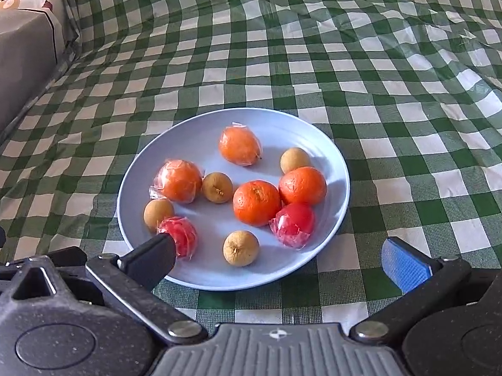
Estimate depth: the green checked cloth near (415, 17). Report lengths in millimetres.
About 495 mm
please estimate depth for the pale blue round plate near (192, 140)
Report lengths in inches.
About 12.6 in
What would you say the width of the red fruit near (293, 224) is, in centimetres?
About 3.3 cm
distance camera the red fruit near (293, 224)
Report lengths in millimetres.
About 227 mm
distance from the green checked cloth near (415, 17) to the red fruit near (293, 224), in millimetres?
About 472 mm
